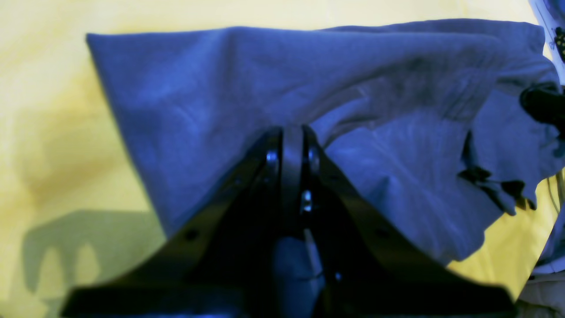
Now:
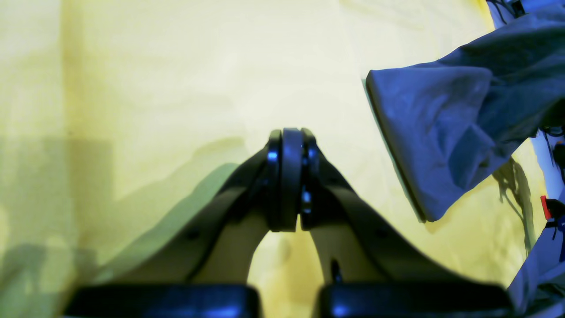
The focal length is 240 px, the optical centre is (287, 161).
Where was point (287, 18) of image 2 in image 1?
out of view
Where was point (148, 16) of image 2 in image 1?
out of view
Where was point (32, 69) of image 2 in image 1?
out of view
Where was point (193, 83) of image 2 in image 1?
[52, 77]
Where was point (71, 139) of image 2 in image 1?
out of view
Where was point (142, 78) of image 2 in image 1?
out of view
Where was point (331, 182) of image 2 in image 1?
on the gripper
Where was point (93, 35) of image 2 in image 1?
out of view
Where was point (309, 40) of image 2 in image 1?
out of view
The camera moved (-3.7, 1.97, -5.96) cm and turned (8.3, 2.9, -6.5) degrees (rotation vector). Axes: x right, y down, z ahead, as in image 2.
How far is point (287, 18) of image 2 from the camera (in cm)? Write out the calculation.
In image 1: out of view, so can't triangulate
Depth ≈ 21.2 cm
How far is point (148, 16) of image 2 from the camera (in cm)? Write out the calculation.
In image 1: out of view, so can't triangulate
Depth ≈ 15.2 cm
